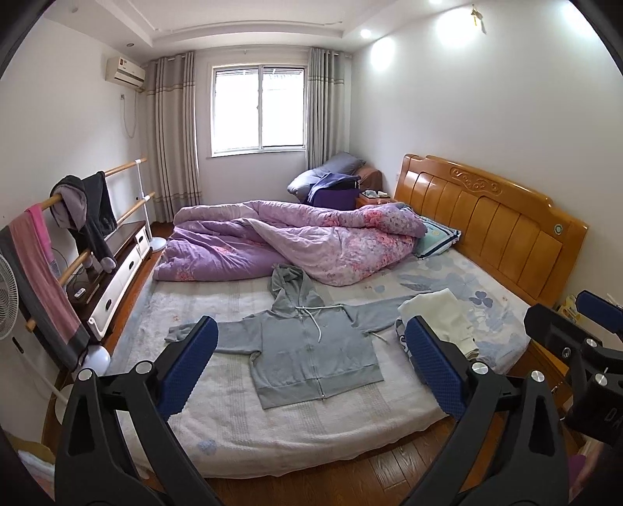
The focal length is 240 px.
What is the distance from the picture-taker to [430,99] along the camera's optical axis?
1.560m

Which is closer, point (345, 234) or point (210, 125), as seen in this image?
point (345, 234)

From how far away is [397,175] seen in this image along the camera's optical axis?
2317 millimetres

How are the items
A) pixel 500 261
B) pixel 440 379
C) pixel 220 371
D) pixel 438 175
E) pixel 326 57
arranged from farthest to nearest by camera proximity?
pixel 326 57, pixel 438 175, pixel 500 261, pixel 220 371, pixel 440 379

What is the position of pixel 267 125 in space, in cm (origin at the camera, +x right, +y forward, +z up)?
(-62.0, 303.3, 184.0)

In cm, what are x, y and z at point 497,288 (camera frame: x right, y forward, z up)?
(106.3, 103.4, -19.6)

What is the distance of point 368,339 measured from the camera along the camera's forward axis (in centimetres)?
83.6

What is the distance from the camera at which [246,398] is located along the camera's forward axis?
60.5 centimetres

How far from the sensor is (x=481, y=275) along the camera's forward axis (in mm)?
1155

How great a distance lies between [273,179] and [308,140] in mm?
761

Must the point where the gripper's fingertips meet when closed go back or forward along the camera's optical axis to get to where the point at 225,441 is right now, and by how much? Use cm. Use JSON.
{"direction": "forward", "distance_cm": 33.1}

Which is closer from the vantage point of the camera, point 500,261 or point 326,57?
point 500,261

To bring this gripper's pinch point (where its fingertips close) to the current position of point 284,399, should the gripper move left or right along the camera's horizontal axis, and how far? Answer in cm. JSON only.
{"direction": "left", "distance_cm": 8.0}

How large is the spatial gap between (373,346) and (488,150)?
57.39 inches

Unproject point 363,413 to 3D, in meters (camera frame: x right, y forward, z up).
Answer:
(0.154, 0.571, -0.467)

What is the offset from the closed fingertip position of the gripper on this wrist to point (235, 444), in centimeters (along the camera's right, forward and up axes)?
(-20.1, 32.9, -47.5)

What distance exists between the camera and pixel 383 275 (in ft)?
4.042

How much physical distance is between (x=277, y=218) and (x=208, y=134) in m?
2.207

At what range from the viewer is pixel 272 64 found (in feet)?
8.363

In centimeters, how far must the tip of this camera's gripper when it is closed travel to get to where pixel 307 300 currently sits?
91.0

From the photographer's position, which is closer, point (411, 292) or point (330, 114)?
point (411, 292)

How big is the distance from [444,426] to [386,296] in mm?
678

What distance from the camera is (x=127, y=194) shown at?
2.190m

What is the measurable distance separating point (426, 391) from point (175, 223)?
5.872ft

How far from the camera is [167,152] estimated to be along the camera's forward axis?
8.729ft

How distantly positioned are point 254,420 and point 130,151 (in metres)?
3.276

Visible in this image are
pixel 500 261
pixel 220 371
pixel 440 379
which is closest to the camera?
pixel 440 379
